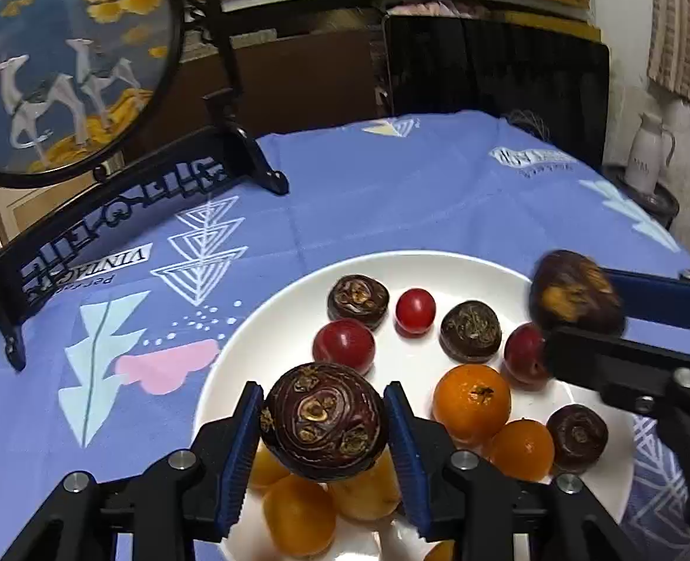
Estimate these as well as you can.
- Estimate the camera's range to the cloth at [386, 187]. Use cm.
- Around 41.5 centimeters
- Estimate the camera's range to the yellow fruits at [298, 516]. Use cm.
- Around 13.3 centimeters
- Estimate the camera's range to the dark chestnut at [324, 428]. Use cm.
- Around 9.8 centimeters
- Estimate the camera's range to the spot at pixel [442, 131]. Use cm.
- Around 53.7 centimeters
